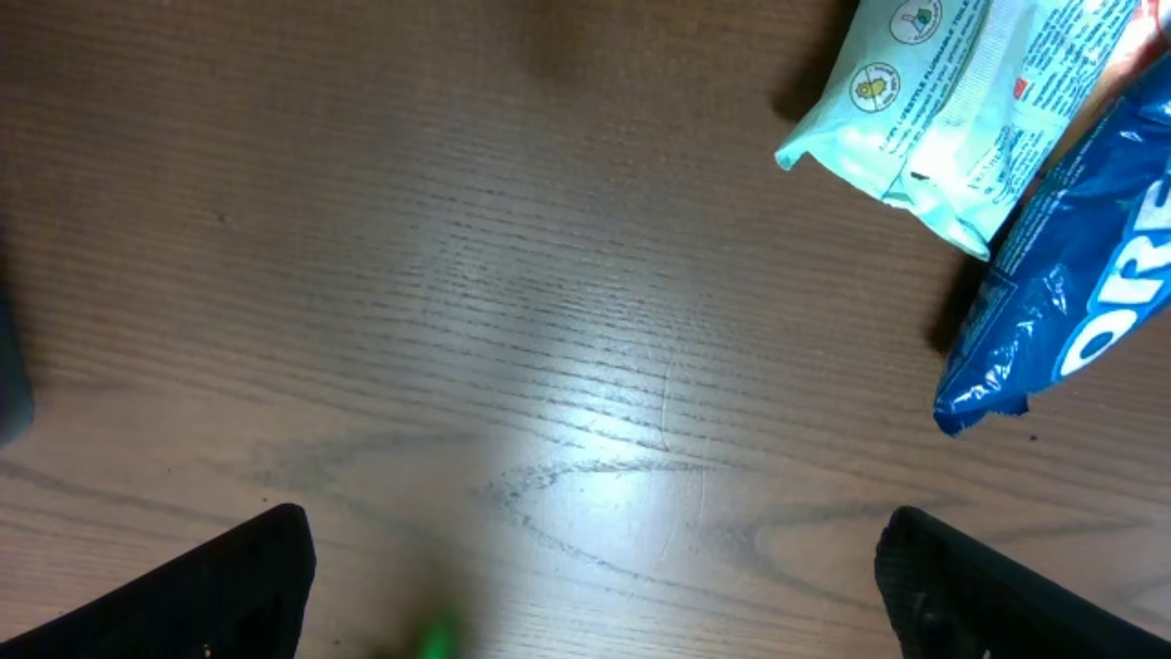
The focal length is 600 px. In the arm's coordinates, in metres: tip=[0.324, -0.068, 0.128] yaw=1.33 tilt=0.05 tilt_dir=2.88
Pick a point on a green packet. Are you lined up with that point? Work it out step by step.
Green packet: at (965, 74)
Spot straight below the gripper: (587, 269)
Gap right in the image ~ 0.103 m
Gap up in the image ~ 0.071 m
Image right, in the arm's axes = (cos(yaw), sin(yaw)) = (cos(1.33), sin(1.33)) = (0.238, 0.971)
Image up, in the arm's axes = (-sin(yaw), cos(yaw)) = (-0.971, 0.238)
Move = gap right * image right + gap up * image up = 0.103 * (0.238, 0.971) + 0.071 * (-0.971, 0.238) = (-0.044, 0.117) m
Target = tip + move = (0.324, -0.068) + (-0.044, 0.117) = (0.280, 0.049) m
Distance to move = sqrt((-0.044)**2 + 0.117**2) = 0.125 m
Lined up (within 0.02 m)? 0.125 >= 0.02, so no
